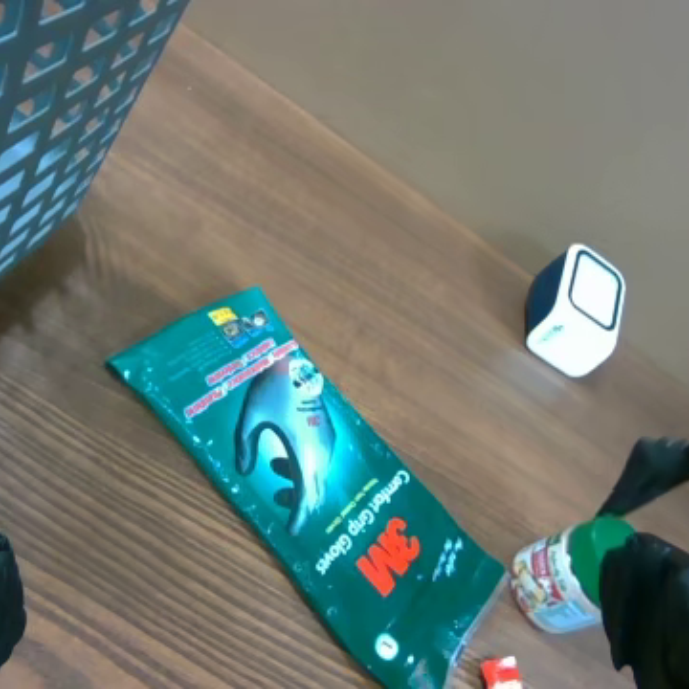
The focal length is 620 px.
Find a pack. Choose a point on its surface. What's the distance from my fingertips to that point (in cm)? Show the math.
Where the fingertips would meet: pixel (316, 565), depth ≈ 9.5 cm
Pack: pixel (399, 580), depth ≈ 41.0 cm
Forward = object depth - fingertip depth = 41.0 - 9.5 = 31.5 cm
Right of the fingertips ≈ 5.1 cm
Down from the fingertips ≈ 12.2 cm
Distance = √(forward² + right² + down²) = √(31.5² + 5.1² + 12.2²) = 34.2 cm
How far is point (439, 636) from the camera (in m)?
0.402
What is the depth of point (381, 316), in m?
0.585
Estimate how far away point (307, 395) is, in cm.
44.8
